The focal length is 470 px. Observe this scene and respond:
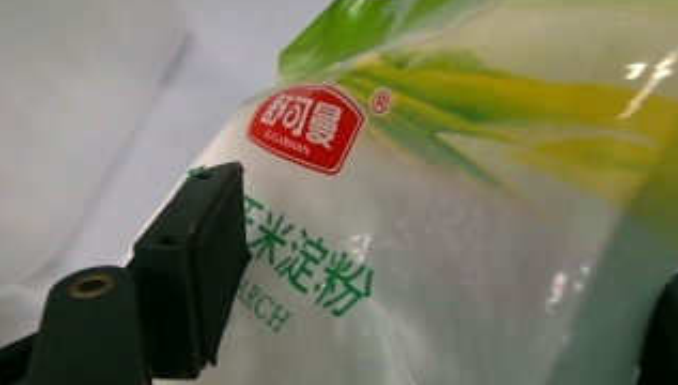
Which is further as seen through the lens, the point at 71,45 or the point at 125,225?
the point at 125,225

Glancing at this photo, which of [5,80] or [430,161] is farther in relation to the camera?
[5,80]

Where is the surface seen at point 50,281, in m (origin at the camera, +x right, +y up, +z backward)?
(-0.100, -0.031, -0.160)

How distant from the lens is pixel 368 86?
0.312 feet

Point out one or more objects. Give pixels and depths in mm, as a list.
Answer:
- green starch bag [478,247]: 78 mm

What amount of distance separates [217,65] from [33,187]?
0.270ft

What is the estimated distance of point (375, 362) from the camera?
7.9 cm

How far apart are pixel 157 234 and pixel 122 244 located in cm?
10.1

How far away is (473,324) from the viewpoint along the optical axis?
76mm

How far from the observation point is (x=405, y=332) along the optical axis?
0.080 meters

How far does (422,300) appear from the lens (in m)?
0.080

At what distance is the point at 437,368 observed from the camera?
0.250 ft

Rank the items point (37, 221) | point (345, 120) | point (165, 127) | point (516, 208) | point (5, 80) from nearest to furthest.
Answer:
point (516, 208) → point (345, 120) → point (5, 80) → point (37, 221) → point (165, 127)

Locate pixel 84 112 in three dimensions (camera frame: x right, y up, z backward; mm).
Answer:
(-85, 27, -151)

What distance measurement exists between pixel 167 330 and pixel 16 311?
121mm

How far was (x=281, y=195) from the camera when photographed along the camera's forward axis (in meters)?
0.106

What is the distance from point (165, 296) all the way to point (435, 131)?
0.053m

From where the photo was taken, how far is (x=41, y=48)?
0.424 feet
